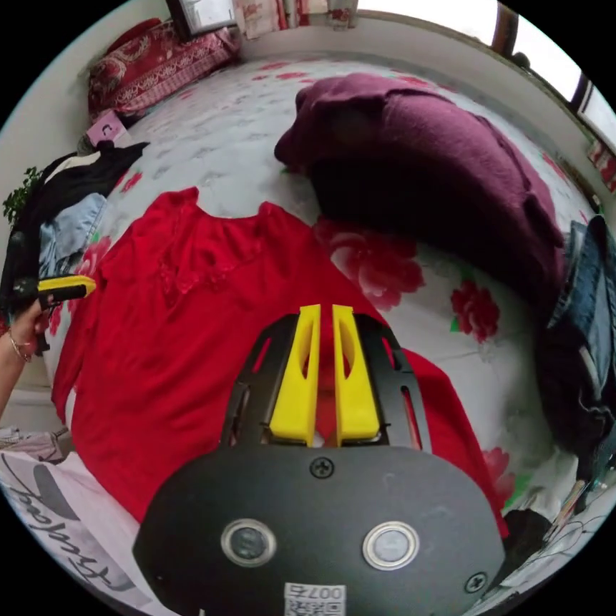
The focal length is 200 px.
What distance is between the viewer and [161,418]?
0.205 meters

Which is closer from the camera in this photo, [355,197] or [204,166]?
[355,197]

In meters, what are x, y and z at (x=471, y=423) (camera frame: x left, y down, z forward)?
(-0.218, 0.152, 0.186)

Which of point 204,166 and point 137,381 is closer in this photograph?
point 137,381

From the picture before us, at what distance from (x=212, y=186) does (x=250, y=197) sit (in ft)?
0.338

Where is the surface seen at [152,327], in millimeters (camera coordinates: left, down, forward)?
(228, 27, 242)

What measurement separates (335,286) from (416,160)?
0.569 ft

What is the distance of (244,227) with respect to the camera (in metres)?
0.276

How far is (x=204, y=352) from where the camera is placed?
0.226m

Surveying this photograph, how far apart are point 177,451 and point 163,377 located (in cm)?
10.5

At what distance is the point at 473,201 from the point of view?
0.155 meters

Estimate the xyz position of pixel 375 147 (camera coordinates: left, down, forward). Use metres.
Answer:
(-0.074, -0.179, 0.175)

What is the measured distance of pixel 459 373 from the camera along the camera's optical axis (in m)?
0.206

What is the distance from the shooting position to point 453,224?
0.648ft

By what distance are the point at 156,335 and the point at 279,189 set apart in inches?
11.67

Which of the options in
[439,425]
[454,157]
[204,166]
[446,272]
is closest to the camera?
[454,157]

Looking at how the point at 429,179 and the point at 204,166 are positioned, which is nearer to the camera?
the point at 429,179

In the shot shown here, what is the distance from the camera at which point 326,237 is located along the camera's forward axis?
0.881ft

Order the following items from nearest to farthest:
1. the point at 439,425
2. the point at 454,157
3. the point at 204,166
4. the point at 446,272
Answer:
the point at 454,157 < the point at 439,425 < the point at 446,272 < the point at 204,166

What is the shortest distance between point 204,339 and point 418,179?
31.7 centimetres

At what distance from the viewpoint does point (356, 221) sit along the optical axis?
0.270 meters

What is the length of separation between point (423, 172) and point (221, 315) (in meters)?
0.290

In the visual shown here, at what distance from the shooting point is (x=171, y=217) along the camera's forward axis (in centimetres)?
29.6
